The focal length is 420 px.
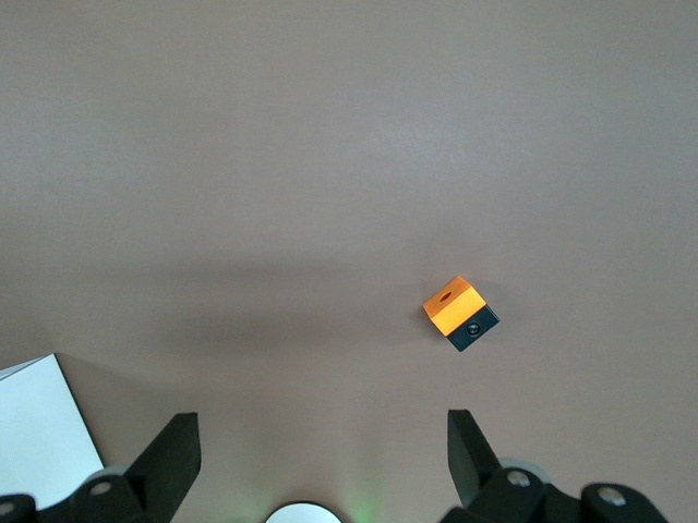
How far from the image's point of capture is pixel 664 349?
65.5cm

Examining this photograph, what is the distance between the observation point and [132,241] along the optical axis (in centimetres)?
63.7

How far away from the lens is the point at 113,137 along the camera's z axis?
61.1cm

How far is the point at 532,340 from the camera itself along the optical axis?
656 mm

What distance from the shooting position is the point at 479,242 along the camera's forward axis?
631mm

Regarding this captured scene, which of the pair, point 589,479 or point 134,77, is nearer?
point 134,77

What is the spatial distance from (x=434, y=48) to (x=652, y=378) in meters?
0.610

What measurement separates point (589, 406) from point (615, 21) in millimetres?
574

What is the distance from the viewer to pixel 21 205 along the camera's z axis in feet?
2.062

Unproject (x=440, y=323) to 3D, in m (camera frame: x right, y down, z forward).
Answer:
(0.121, 0.082, 0.577)

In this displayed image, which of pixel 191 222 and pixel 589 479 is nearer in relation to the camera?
pixel 191 222

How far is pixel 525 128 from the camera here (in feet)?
1.977

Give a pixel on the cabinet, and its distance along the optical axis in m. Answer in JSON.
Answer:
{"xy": [38, 426], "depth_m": 0.590}

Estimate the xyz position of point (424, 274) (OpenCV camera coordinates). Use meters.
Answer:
(0.111, 0.016, 0.640)

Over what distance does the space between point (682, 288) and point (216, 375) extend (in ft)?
2.411

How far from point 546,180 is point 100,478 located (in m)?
0.641

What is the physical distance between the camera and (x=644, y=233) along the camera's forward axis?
62.5 cm

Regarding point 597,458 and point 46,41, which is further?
point 597,458
